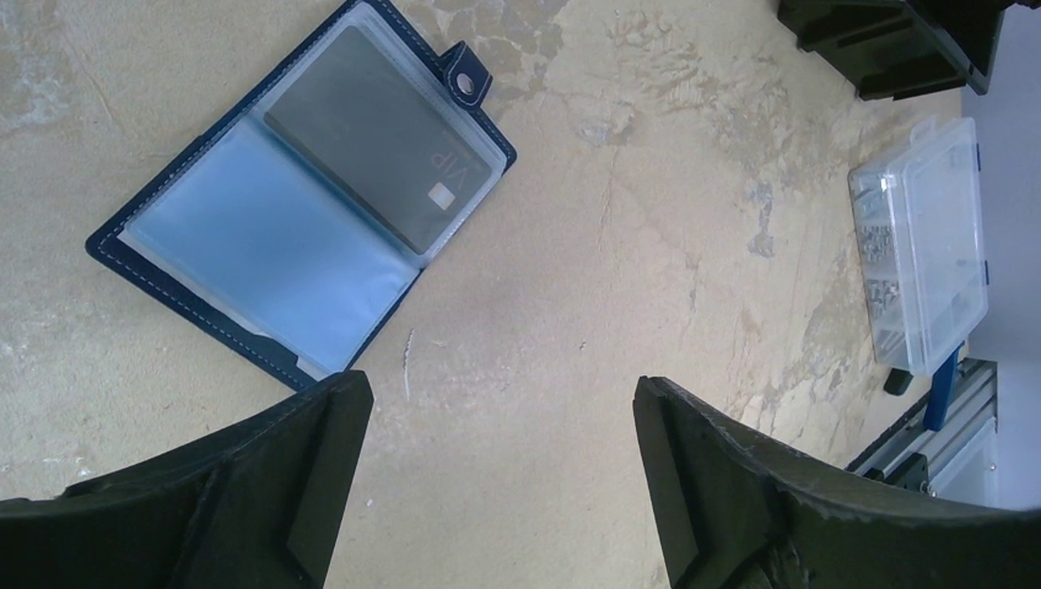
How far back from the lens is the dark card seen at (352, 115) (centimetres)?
21.8 centimetres
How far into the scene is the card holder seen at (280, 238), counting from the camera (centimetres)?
21.0 centimetres
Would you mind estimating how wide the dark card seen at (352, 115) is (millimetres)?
54 millimetres
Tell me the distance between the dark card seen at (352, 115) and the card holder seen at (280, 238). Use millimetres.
59 millimetres
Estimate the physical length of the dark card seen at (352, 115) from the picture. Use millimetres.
84 millimetres
